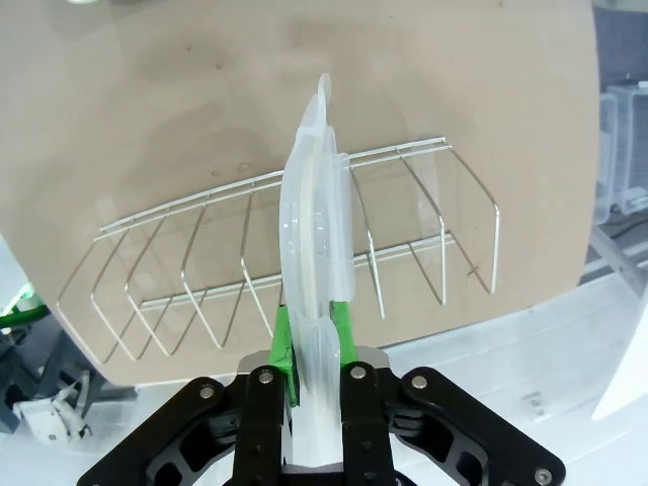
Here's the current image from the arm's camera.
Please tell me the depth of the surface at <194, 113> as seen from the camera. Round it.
24 cm.
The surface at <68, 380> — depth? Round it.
158 cm.
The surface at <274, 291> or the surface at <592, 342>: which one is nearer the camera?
The surface at <274, 291>.
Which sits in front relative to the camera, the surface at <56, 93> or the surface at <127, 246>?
The surface at <56, 93>.
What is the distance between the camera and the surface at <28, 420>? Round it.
122 cm.
